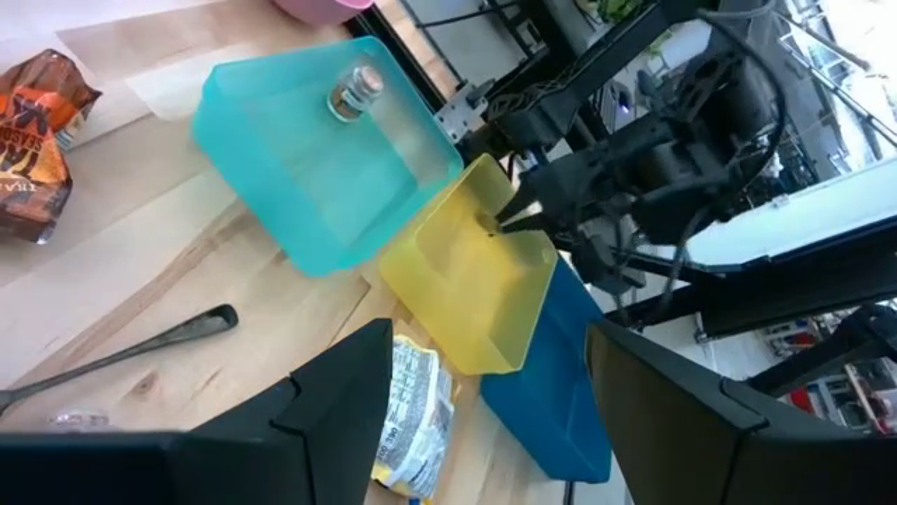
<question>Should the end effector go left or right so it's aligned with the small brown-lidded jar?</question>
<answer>left</answer>
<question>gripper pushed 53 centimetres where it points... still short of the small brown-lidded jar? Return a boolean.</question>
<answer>false</answer>
